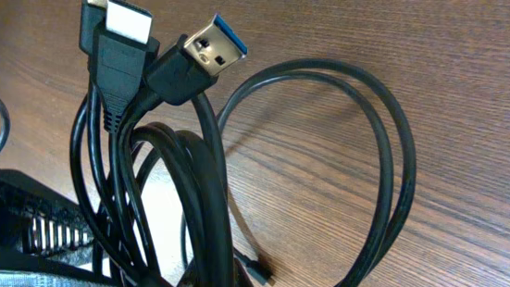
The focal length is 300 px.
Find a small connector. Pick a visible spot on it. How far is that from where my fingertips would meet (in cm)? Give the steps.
Where the fingertips would meet: pixel (219, 275), depth ≈ 9.5 cm
Small connector: pixel (216, 46), depth ≈ 9.7 cm
Forward = object depth - fingertip depth = 9.7 - 9.5 = 0.2 cm
Right of the fingertips ≈ -0.1 cm
Down from the fingertips ≈ -7.3 cm
Straight-line distance = √(forward² + right² + down²) = √(0.2² + (-0.1)² + (-7.3)²) = 7.3 cm
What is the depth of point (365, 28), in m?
0.190
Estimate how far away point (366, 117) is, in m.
0.195
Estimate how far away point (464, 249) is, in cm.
17.2
